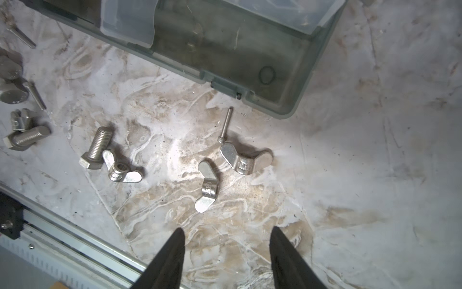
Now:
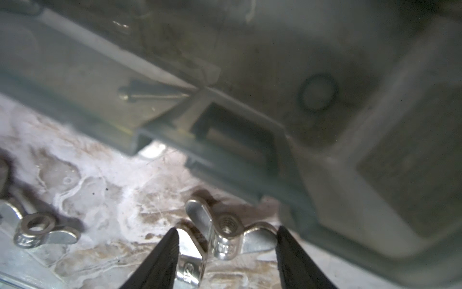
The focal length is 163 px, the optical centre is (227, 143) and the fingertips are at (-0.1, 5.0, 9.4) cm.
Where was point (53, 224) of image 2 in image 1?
[128, 170]
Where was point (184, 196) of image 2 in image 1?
[207, 141]
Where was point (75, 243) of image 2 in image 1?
[138, 185]
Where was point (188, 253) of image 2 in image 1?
[209, 176]
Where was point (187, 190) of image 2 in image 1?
[208, 136]
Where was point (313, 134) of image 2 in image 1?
[269, 94]
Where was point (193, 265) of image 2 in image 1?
[211, 182]
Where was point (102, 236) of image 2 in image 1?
[155, 179]
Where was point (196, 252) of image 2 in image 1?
[214, 177]
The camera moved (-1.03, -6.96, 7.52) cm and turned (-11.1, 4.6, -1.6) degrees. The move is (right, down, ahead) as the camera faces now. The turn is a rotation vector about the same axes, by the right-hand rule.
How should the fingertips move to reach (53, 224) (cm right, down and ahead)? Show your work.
Match in image 1: (128, 170)
Lens distortion: small
Without the rotation = (128, 170) rotated by (11.1, -4.6, 1.6) degrees = (110, 136)
Disparity in y = 136 - 224 = -88 px
Pixels from centre = 136 - 143 = -7 px
Depth = (focal length * move down - pixels from centre * move ahead) / disparity = (163 * (-6.96) - (-7) * 7.52) / (-88) = (-1134.48 - (-52.64)) / (-88) = -1081.84 / (-88) = 12.3 cm
Right of the camera ~ -13.3 cm
Down from the camera ~ 5.8 cm
From the fingertips = (right, down, depth) - fingertips = (-13.3, 5.8, 12.3) - (-0.1, 5.0, 9.4) = (-13.2, 0.8, 2.9) cm
Would the fingertips close on that exact spot? no
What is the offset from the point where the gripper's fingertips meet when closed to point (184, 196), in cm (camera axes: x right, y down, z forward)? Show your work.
Match in image 1: (207, 141)
Lens distortion: small
Without the rotation = (207, 141) rotated by (11.1, -4.6, 1.6) degrees = (193, 108)
Disparity in y = 108 - 196 = -88 px
Pixels from centre = 108 - 143 = -35 px
Depth = (focal length * move down - pixels from centre * move ahead) / disparity = (163 * (-6.96) - (-35) * 7.52) / (-88) = (-1134.48 - (-263.2)) / (-88) = -871.28 / (-88) = 9.9 cm
Right of the camera ~ -2.6 cm
Down from the camera ~ 3.0 cm
From the fingertips = (right, down, depth) - fingertips = (-2.6, 3.0, 9.9) - (-0.1, 5.0, 9.4) = (-2.5, -2.0, 0.5) cm
Would the fingertips close on that exact spot? maybe
